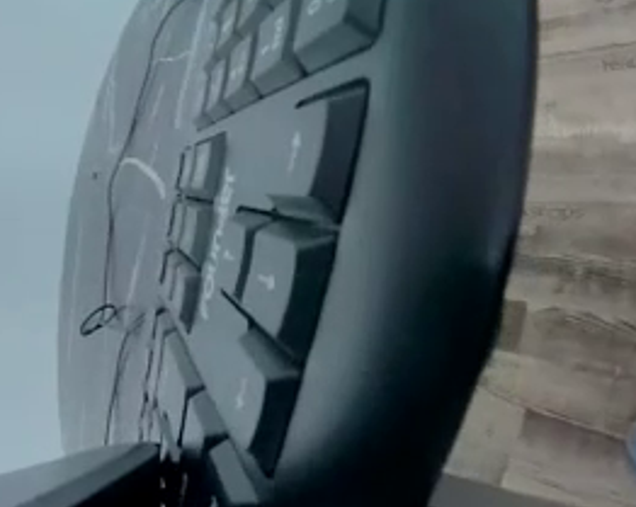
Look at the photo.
Question: Verify: the point at 137,231 has smaller depth from the camera than the point at 30,321.
a) No
b) Yes
Answer: b)

Question: Verify: the point at 115,219 has smaller depth from the camera than the point at 129,238.
a) Yes
b) No
Answer: b)

Question: What is the distance between the camera and the point at 496,420?
a) 73.9 cm
b) 133.6 cm
c) 22.6 cm
d) 40.8 cm
Answer: a)

Question: Give the depth of the point at 57,425 relative to the camera.
a) 153.5 cm
b) 102.3 cm
c) 68.2 cm
Answer: c)

Question: Please report the distance between the lens and the point at 537,464.
a) 35.4 cm
b) 66.1 cm
Answer: b)

